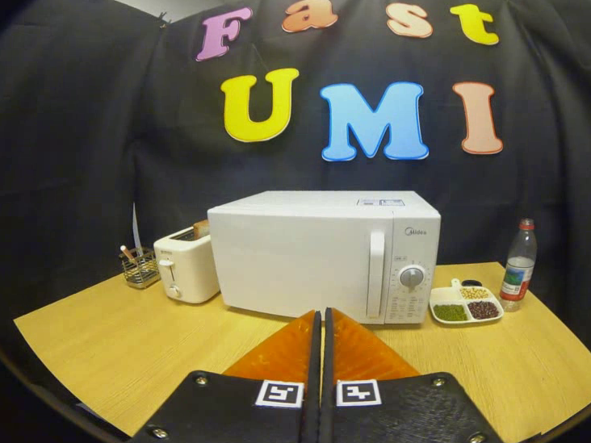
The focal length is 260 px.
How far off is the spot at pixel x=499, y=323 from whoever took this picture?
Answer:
roughly 0.332 meters
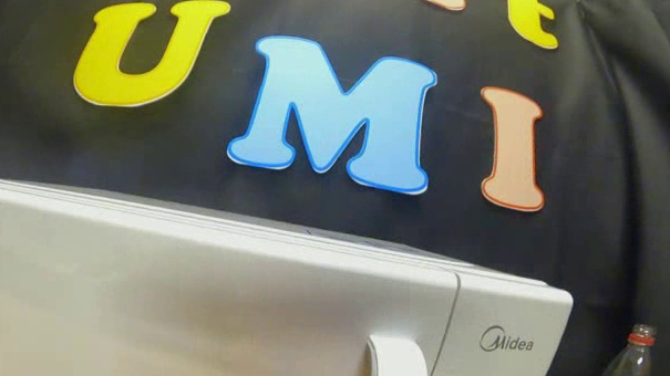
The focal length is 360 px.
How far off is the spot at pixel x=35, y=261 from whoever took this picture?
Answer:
roughly 0.114 meters
